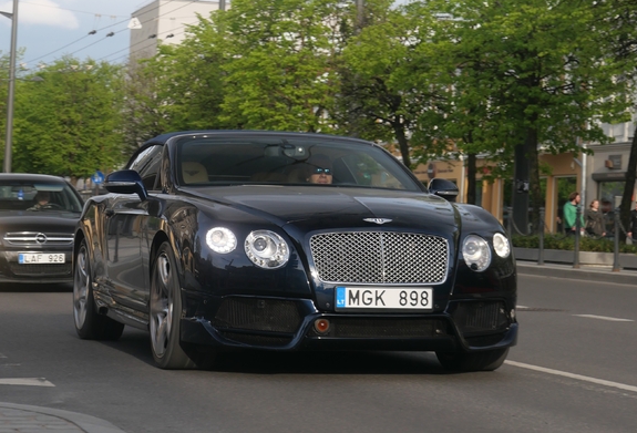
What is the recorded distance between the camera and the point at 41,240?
1628 centimetres

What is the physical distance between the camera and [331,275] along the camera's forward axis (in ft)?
24.8

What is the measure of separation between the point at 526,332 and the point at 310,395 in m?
5.14

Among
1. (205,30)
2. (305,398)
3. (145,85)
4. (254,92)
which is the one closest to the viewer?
(305,398)

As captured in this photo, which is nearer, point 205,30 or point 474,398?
point 474,398

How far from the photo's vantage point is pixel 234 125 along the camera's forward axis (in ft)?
158

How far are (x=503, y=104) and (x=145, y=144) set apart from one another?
28.5 metres

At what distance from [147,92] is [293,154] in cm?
5407

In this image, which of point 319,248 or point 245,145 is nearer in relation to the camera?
point 319,248

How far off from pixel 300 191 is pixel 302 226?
2.90 feet

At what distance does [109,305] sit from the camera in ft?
31.8

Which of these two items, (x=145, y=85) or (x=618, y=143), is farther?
(x=145, y=85)

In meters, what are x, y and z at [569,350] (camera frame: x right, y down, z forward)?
(1.93, 1.03, 10.45)

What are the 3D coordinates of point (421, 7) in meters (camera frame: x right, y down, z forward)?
(3.21, -6.52, 42.29)

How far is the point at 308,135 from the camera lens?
9658 millimetres

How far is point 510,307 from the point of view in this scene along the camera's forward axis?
814 centimetres

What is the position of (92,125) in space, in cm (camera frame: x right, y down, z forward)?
(-1230, -494, 7382)

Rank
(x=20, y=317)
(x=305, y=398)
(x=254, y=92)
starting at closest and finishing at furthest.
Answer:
(x=305, y=398) → (x=20, y=317) → (x=254, y=92)

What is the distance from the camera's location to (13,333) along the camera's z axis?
35.4 feet

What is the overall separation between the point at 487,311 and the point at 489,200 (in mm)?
57039

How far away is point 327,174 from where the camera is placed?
29.7 ft

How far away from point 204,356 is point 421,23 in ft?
115

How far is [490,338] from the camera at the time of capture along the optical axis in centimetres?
804
